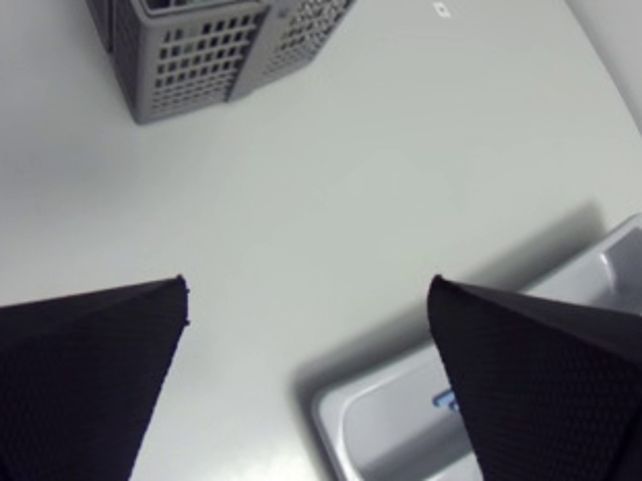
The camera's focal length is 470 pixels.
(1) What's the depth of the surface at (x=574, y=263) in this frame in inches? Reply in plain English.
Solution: The depth is 13.1 inches.
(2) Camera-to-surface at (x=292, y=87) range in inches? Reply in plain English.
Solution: I'd estimate 13.2 inches.
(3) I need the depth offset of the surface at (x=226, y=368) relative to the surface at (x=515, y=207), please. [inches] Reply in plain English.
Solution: -4.6 inches, approximately.
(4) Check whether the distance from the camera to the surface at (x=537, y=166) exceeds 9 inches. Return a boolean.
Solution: True
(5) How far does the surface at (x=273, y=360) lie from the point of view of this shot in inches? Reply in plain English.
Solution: 11.3 inches from the camera.
